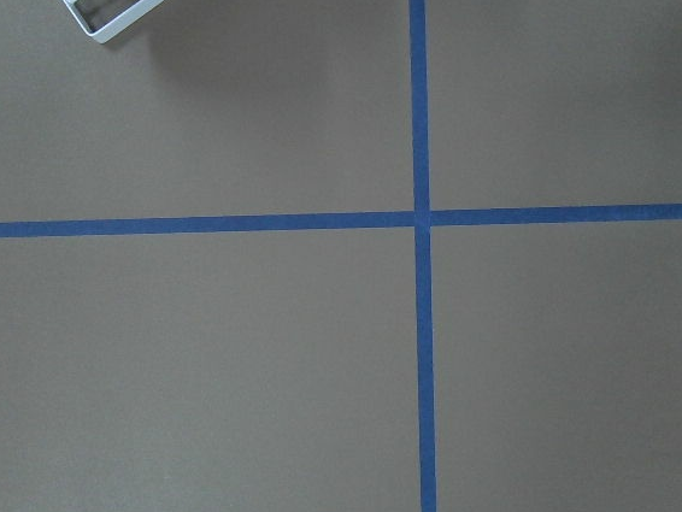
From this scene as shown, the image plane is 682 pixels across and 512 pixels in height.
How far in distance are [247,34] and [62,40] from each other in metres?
0.123

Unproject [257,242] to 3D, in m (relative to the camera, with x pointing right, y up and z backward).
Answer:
(-0.054, 0.009, -0.364)

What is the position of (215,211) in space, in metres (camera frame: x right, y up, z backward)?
(-0.082, 0.029, -0.364)

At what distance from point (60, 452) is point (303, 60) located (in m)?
0.306

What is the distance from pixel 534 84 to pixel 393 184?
10.7cm

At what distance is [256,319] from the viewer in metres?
0.366

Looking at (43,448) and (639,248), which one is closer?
(639,248)

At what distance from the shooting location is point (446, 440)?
364 mm

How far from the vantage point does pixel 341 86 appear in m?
0.356

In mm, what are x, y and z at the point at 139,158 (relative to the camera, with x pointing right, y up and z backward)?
(-132, 64, -365)

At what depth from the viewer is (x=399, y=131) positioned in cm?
35.6

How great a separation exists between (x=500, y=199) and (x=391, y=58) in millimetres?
113

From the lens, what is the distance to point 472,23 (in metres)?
0.350

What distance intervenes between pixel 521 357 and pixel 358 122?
182 millimetres

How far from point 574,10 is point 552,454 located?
0.281m

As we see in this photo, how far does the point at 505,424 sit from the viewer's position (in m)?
0.361

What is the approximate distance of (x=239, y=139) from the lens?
36.1 centimetres

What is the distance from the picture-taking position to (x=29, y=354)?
14.75 inches

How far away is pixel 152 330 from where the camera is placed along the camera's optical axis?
0.370 metres
